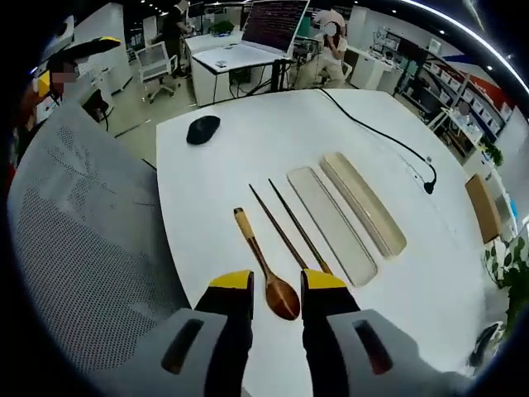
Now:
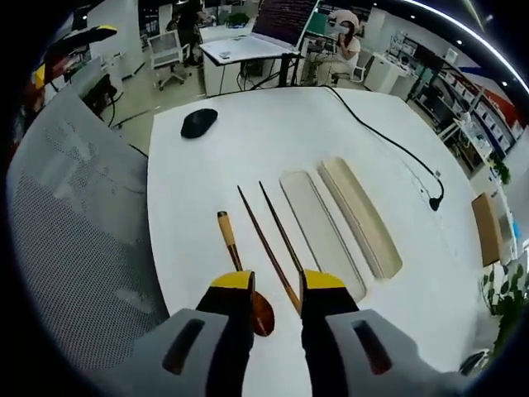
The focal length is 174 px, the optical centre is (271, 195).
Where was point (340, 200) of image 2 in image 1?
[343, 190]
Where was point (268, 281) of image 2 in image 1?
[289, 269]
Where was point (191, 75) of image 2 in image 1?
[180, 86]
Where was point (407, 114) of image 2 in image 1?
[396, 108]
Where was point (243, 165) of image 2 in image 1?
[251, 165]
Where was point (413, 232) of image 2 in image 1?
[413, 215]
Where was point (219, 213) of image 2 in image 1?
[235, 210]
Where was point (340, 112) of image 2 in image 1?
[334, 111]
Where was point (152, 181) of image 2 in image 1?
[163, 186]
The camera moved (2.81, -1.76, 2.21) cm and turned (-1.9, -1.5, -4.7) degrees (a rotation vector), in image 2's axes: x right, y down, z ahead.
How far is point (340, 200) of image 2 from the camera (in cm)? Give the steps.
In image 1: (343, 190)
Lens distortion: small
Corrected for the turn = (343, 190) rotated by (1.9, 1.5, 4.7) degrees = (349, 190)
Parallax in y = 190 - 200 = -10 px
Pixels from centre = 190 - 195 = -5 px
Depth = (focal length * move down - pixels from centre * move ahead) / parallax = (174 * (-1.76) - (-5) * 2.21) / (-10) = (-306.24 - (-11.05)) / (-10) = -295.19 / (-10) = 29.5 cm
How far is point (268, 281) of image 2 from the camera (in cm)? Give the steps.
In image 1: (289, 269)
Lens distortion: too large to triangulate
Depth ≈ 22.6 cm
